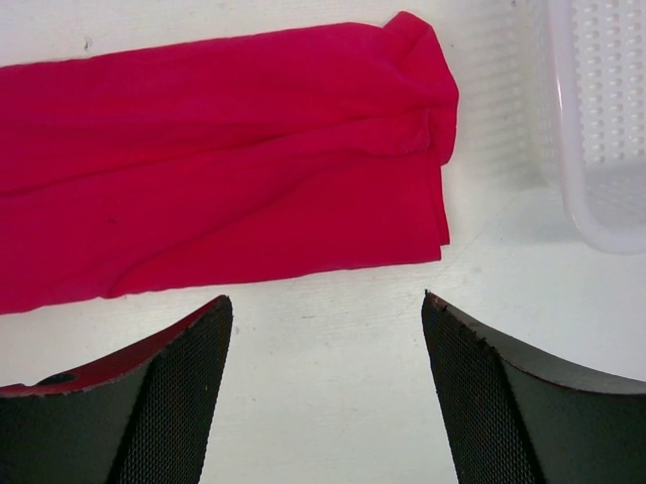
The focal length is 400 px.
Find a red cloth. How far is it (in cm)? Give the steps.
Position in the image: (277, 155)
Edges: (209, 41), (238, 282)
Size in the image = sqrt((238 - 209)^2 + (282 - 41)^2) = 243 px
True size ≈ 18.9 cm
Depth = focal length * true size / size in the image = 400 * 18.9 / 243 = 31.1 cm
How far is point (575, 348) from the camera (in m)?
0.351
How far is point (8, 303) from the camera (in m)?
0.331
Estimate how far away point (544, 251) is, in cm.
33.5
